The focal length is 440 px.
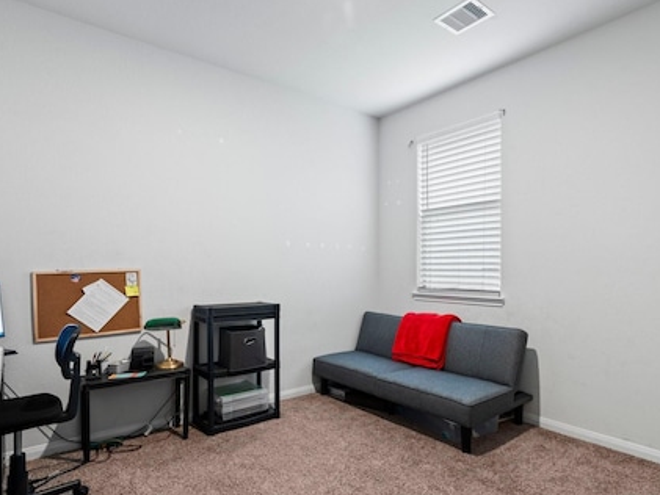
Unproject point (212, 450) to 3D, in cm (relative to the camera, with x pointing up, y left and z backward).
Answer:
(-128, 73, -274)

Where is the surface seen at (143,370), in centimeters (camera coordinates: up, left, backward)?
(-82, 122, -296)

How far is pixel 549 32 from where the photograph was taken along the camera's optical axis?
284 centimetres

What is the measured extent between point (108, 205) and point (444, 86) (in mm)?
2735

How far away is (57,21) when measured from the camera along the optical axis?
2939 millimetres

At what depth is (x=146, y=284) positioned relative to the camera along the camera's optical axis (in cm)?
316

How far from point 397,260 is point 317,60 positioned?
1.90m

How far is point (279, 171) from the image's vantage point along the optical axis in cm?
382

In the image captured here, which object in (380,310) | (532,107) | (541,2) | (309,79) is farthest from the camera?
(380,310)

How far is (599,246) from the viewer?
8.79 feet

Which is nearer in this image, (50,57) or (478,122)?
(50,57)

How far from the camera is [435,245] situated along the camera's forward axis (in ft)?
12.7

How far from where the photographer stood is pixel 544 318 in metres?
2.97

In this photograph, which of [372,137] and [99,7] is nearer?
[99,7]

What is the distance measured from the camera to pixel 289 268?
385 centimetres

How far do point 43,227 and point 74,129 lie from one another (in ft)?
2.14

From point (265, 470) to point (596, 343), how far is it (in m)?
2.20

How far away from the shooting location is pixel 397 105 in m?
4.17

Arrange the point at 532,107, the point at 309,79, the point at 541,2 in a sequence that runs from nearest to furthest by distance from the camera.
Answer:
the point at 541,2
the point at 532,107
the point at 309,79

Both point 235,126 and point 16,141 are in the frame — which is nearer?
point 16,141

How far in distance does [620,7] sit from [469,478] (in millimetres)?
2873

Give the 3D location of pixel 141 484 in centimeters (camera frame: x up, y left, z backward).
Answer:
(-126, 98, -232)

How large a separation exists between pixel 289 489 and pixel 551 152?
8.92ft
